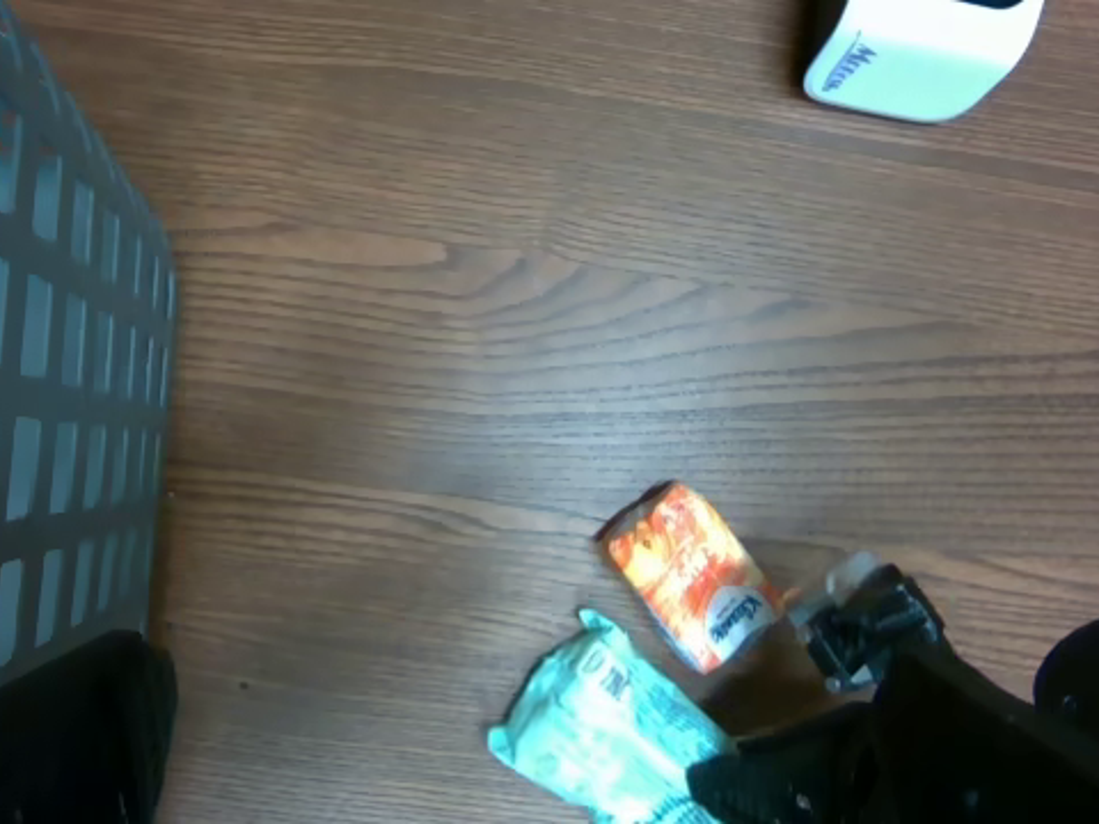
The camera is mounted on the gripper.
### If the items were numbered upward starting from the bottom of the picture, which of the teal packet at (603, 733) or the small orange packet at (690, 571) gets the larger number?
the small orange packet

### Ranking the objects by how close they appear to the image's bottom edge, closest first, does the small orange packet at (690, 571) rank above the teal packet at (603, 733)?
no

